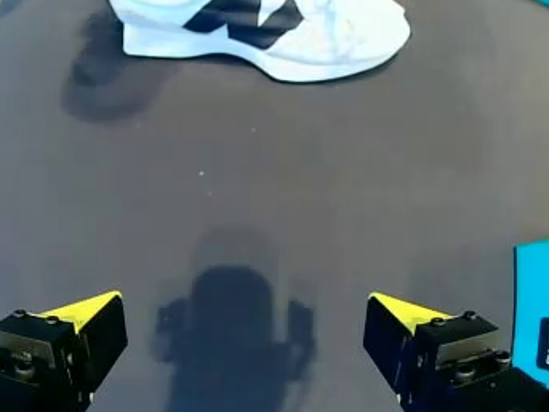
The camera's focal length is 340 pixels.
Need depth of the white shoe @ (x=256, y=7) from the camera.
23.6 centimeters
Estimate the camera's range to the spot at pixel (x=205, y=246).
27.4 centimeters
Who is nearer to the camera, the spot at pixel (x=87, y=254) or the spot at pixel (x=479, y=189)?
the spot at pixel (x=87, y=254)
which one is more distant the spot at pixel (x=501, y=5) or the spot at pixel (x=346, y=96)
the spot at pixel (x=501, y=5)
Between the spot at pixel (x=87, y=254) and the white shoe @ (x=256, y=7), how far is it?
25.5 centimeters
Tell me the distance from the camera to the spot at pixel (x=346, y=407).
26.6 centimeters
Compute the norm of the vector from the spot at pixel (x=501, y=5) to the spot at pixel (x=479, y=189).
32.6 centimeters
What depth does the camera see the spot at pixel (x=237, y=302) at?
27.1 centimeters
